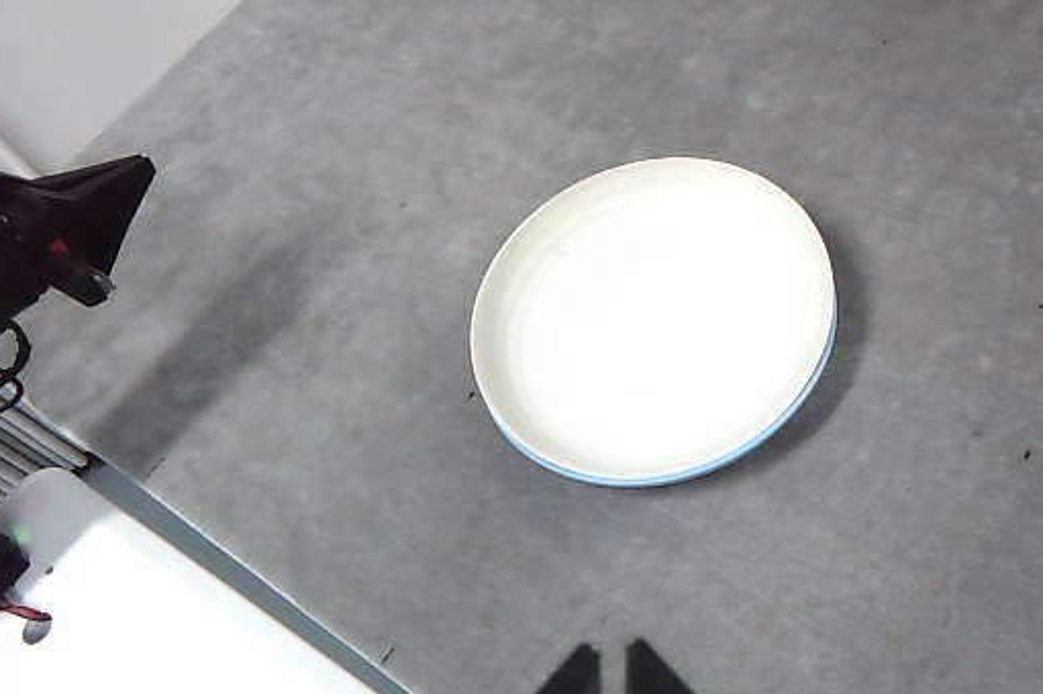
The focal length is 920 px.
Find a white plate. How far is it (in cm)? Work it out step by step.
Pixel: (654, 323)
Edge pixels: (476, 381), (829, 264)
Span in the image = √((829 − 476)² + (381 − 264)²) = 372 px
Real span ≈ 20.0 cm
Depth = focal length × real span ÷ span in the image = 920 × 20.0 ÷ 372 = 49.5 cm
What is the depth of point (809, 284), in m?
0.488
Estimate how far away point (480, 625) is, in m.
0.467
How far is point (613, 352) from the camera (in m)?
0.518
